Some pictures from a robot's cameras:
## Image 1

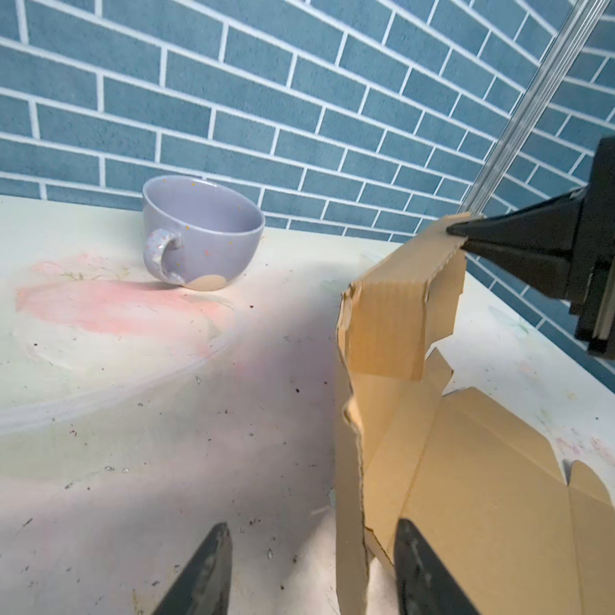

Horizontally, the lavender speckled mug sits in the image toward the left.
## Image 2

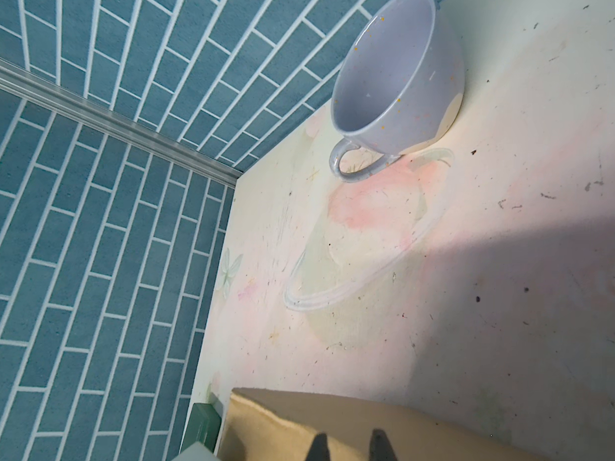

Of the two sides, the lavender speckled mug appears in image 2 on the right.
